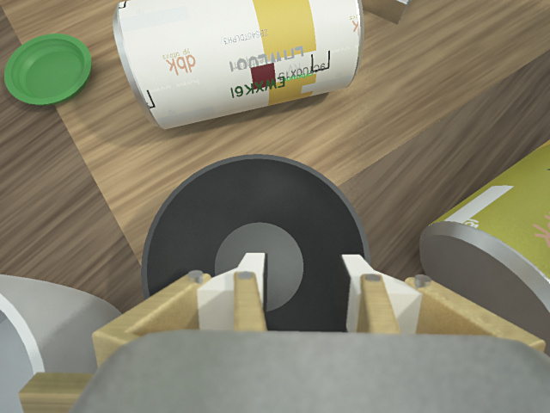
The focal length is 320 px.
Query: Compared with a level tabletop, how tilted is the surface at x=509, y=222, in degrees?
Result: 40
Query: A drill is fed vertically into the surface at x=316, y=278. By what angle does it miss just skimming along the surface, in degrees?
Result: 43
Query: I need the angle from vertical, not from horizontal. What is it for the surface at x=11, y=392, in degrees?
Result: 90
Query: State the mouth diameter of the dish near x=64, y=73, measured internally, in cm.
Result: 4.7
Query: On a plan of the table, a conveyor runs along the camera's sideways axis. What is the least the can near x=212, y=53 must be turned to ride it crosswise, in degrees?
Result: 73
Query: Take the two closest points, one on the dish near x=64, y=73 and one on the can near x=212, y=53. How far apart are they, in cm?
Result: 3.8
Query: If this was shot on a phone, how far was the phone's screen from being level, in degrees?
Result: 17
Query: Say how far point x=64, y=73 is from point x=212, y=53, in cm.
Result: 13.0
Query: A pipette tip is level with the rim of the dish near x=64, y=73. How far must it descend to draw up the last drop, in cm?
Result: 0.7
